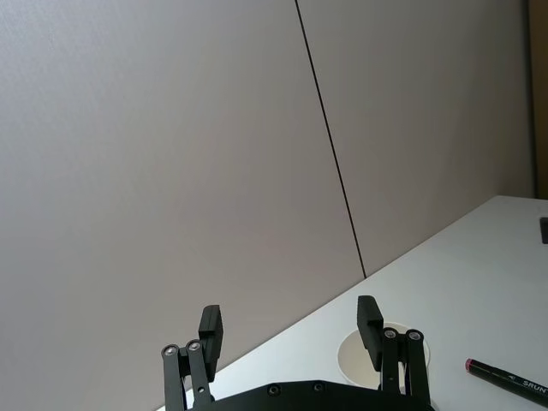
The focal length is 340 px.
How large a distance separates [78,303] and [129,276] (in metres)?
0.064

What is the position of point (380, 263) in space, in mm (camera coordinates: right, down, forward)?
(198, 118, 635)

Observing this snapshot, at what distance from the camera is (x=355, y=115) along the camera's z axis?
0.570 m

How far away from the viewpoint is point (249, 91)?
1.572 feet

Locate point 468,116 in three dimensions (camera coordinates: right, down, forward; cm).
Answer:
(40.5, -17.7, 70.1)

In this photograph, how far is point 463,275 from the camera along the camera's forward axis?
1.834ft

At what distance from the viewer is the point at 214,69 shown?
0.453 m

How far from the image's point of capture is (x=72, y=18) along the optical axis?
1.224ft

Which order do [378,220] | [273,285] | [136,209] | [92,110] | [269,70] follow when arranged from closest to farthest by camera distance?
[92,110] < [136,209] < [269,70] < [273,285] < [378,220]

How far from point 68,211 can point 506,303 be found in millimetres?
597

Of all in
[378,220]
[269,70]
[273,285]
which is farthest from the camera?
[378,220]

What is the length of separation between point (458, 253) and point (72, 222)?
2.035 feet

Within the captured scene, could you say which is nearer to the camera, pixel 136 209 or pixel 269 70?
pixel 136 209

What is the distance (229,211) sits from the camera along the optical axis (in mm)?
484

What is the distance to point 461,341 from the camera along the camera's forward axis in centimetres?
44.2

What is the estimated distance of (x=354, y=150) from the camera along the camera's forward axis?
578mm

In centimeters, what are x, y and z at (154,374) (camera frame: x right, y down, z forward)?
(-16.4, 23.7, 45.6)

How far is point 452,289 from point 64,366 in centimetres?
55.5

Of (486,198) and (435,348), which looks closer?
(435,348)

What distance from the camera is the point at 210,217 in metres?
0.472

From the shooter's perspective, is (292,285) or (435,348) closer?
(435,348)

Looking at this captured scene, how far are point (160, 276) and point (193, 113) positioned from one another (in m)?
0.221

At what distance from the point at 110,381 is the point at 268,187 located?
1.092 feet
